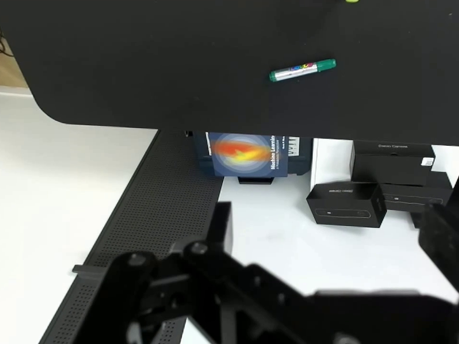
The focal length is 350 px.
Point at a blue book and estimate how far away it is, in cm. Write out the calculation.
Position in the image: (247, 155)
Edges: (211, 154), (287, 157)
Size in pixels = √((287 - 211)² + (157 - 154)²) = 76 px
True size ≈ 23.4 cm
Depth = focal length × true size / size in pixels = 350 × 23.4 / 76 = 107.8 cm
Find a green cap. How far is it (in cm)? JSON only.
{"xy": [327, 64], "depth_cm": 61.9}
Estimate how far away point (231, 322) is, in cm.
9.8
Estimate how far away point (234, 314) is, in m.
0.10
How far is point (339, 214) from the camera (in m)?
1.01
